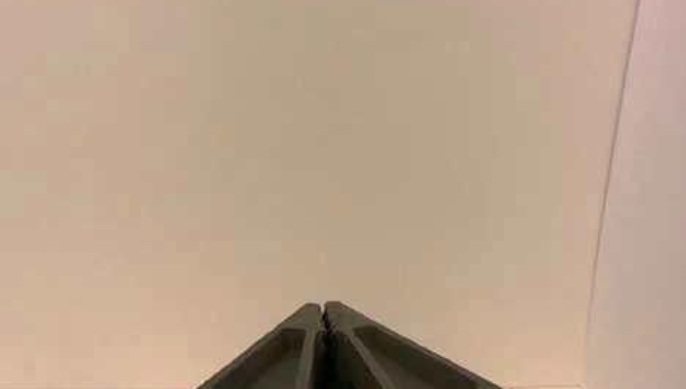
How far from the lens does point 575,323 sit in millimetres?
572

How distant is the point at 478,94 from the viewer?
489 millimetres

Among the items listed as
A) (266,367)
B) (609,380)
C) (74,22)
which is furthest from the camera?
(609,380)

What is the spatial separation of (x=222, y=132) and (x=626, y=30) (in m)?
0.313

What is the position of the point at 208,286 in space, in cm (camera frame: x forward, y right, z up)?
(52.9, -11.6, -8.0)

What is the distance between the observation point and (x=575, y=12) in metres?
0.476

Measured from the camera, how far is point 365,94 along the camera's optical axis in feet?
1.578

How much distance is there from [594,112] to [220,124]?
0.950ft

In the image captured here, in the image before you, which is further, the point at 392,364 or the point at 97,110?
the point at 97,110

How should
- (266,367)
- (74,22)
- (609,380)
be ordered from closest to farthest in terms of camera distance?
(266,367) → (74,22) → (609,380)

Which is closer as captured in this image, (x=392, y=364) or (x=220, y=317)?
(x=392, y=364)

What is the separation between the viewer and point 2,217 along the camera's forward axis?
500 millimetres

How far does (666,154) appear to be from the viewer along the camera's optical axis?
1.565ft

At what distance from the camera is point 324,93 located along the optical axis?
477 millimetres

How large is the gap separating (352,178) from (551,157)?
0.159 metres

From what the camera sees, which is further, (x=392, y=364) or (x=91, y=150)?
(x=91, y=150)

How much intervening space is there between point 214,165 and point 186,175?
2.5 centimetres

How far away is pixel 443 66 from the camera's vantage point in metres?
0.479

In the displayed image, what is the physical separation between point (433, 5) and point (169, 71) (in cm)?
20.0

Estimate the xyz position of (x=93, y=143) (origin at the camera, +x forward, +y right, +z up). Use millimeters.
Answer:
(479, -198, 41)

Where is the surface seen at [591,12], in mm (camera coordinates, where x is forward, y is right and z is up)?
(477, 181, 133)

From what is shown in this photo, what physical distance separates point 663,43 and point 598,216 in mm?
145

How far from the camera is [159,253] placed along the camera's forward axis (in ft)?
1.693
